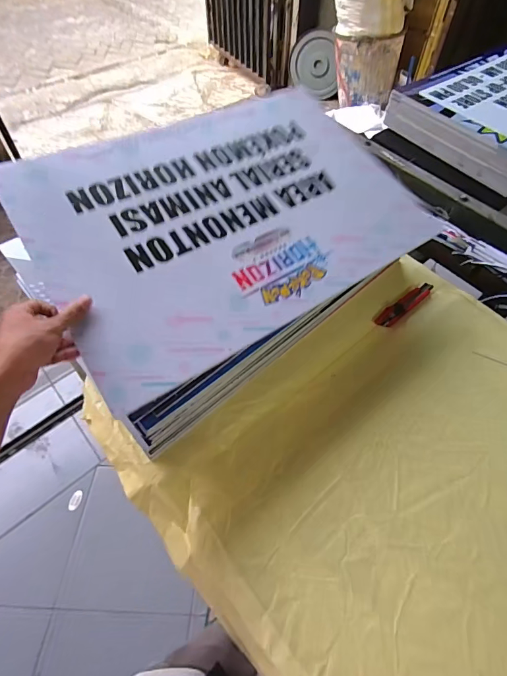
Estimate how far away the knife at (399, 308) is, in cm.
76.6
